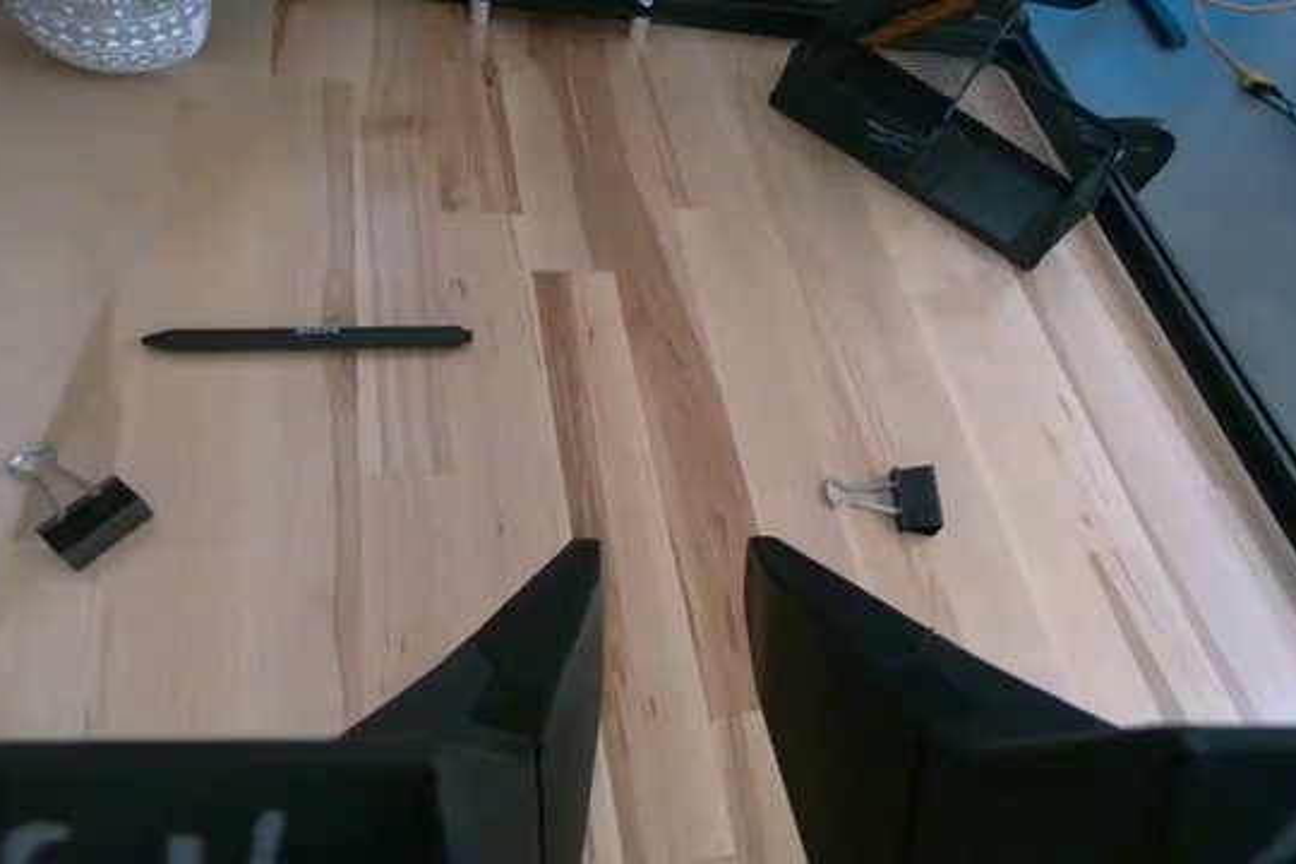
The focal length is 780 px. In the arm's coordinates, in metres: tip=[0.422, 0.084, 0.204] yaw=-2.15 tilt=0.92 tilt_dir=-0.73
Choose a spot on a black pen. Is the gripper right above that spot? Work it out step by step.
Black pen: at (262, 337)
Where the gripper would land: (525, 773)
Offset right in the image: about -0.129 m
Offset up in the image: about 0.171 m
Image right, in the arm's axes = (cos(yaw), sin(yaw)) = (cos(-2.15), sin(-2.15)) = (-0.547, -0.837)
Image up, in the arm's axes = (-sin(yaw), cos(yaw)) = (0.837, -0.547)
Move = offset right * image right + offset up * image up = -0.129 * (-0.547, -0.837) + 0.171 * (0.837, -0.547) = (0.214, 0.014) m
Target = tip + move = (0.422, 0.084) + (0.214, 0.014) = (0.636, 0.098) m
Length of the move = sqrt(0.214^2 + 0.014^2) = 0.214 m
Lined up (within 0.02 m)? 0.214 >= 0.02, so no
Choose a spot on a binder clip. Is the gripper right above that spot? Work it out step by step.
Binder clip: at (85, 526)
Where the gripper would land: (525, 773)
Offset right in the image: about -0.169 m
Offset up in the image: about 0.075 m
Image right, in the arm's axes = (cos(yaw), sin(yaw)) = (cos(-2.15), sin(-2.15)) = (-0.547, -0.837)
Image up, in the arm's axes = (-sin(yaw), cos(yaw)) = (0.837, -0.547)
Move = offset right * image right + offset up * image up = -0.169 * (-0.547, -0.837) + 0.075 * (0.837, -0.547) = (0.155, 0.100) m
Target = tip + move = (0.422, 0.084) + (0.155, 0.100) = (0.577, 0.184) m
Length of the move = sqrt(0.155^2 + 0.100^2) = 0.184 m
Lined up (within 0.02 m)? 0.184 >= 0.02, so no
